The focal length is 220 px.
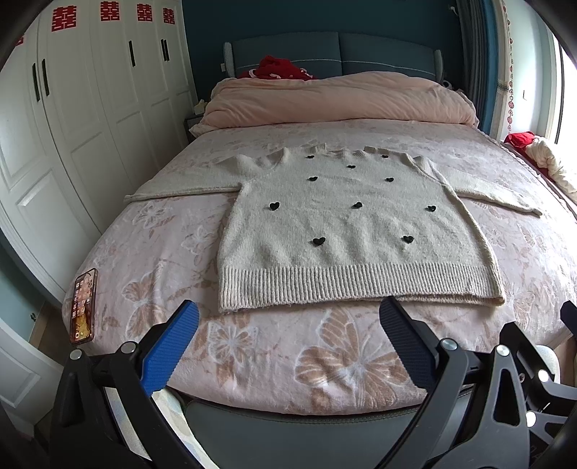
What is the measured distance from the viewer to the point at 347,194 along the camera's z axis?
0.463 metres

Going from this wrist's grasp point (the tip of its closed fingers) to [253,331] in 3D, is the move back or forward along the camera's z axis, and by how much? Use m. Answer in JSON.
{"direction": "forward", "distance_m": 0.130}

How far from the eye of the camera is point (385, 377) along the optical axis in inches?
7.96

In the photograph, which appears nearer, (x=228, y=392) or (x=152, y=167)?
(x=228, y=392)

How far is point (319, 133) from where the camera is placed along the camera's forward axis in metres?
0.812

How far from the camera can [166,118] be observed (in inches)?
56.58

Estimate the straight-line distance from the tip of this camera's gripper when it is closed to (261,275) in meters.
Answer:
0.193

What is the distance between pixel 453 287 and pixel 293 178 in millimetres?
424

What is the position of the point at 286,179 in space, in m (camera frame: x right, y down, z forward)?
(-0.004, -0.133, 0.532)

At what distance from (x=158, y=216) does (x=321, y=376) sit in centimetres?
48.0

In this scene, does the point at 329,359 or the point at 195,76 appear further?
the point at 195,76

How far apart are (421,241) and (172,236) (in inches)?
18.72

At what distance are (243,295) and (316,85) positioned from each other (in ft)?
3.719

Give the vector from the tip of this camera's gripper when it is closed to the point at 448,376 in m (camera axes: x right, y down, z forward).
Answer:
(0.052, 0.011, -0.085)

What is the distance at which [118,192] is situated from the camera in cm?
104.4

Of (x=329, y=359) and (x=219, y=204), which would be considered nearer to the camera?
(x=329, y=359)

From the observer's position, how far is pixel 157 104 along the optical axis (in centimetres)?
127.7

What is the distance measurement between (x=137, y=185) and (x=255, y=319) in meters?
1.430

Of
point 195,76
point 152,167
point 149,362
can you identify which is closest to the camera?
point 149,362

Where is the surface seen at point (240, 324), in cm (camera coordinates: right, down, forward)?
(-6.1, 11.7, 26.8)

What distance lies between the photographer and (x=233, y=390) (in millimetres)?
207

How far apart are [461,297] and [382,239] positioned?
6.66 inches

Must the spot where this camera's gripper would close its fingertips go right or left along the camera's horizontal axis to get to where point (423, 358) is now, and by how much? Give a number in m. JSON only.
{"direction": "right", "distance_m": 0.052}

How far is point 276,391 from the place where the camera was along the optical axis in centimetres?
20.6

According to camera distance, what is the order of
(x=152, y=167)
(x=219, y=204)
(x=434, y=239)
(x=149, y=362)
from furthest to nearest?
1. (x=152, y=167)
2. (x=219, y=204)
3. (x=434, y=239)
4. (x=149, y=362)

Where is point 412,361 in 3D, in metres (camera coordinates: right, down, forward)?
(0.053, 0.054, 0.072)

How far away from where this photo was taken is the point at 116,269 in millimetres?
345
